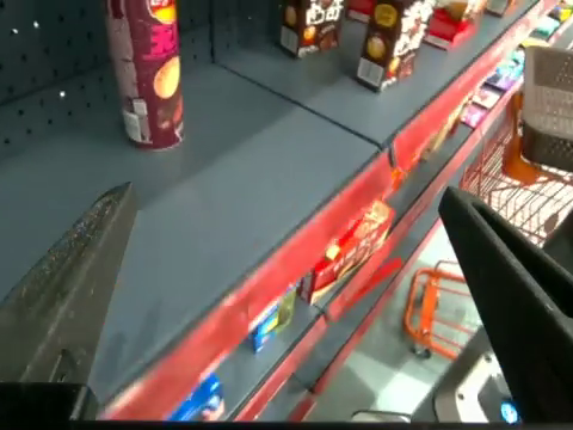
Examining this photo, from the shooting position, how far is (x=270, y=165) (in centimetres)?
43.7

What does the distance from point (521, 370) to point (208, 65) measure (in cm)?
54.7

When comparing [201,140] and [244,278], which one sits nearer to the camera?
[244,278]

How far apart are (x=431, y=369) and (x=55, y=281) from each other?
4.455 feet

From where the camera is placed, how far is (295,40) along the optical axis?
59.1 cm

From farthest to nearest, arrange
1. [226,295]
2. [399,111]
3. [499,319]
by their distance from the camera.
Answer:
[399,111]
[226,295]
[499,319]

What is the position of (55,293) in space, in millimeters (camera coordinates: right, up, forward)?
(-46, -16, 76)

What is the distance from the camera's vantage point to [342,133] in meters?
0.503

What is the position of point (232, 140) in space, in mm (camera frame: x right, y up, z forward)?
(-63, 86, 453)

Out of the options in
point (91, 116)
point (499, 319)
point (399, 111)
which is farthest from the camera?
point (399, 111)

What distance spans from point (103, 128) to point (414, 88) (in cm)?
44.3

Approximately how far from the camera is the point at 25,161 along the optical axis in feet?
1.219

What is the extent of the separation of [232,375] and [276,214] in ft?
1.257

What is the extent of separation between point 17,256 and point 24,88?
18.2 cm

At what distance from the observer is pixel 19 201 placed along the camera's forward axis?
0.340 m

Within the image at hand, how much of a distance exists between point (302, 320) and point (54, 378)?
0.692 metres

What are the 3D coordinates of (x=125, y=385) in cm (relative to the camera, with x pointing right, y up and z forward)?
(-10.9, -11.6, 25.8)

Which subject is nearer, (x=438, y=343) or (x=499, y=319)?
(x=499, y=319)

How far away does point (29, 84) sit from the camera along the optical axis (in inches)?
14.96

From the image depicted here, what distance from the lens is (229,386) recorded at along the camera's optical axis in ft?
2.091

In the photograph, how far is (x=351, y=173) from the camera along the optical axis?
45.2 centimetres

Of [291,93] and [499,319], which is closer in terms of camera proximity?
[499,319]

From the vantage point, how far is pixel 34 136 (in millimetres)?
397
